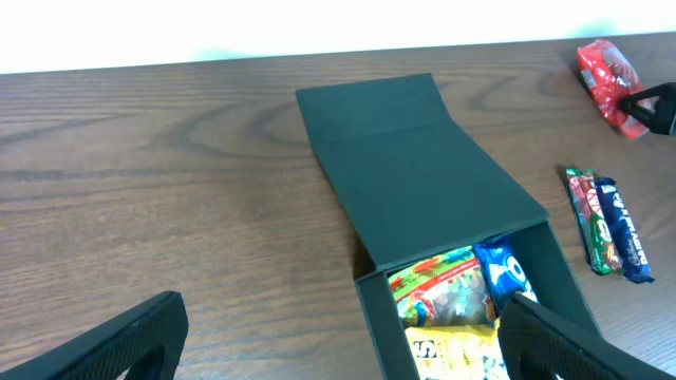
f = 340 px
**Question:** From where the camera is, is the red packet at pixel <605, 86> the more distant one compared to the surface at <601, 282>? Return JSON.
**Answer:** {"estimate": true}

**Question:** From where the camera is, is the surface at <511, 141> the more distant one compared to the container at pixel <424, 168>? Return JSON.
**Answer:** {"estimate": true}

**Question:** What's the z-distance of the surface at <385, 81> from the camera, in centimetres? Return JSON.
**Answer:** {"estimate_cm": 46.7}

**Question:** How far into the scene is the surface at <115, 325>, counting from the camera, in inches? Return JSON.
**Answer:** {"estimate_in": 2.8}

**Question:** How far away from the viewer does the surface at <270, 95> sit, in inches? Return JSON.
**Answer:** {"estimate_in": 16.6}

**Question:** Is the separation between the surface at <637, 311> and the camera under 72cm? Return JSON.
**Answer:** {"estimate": true}

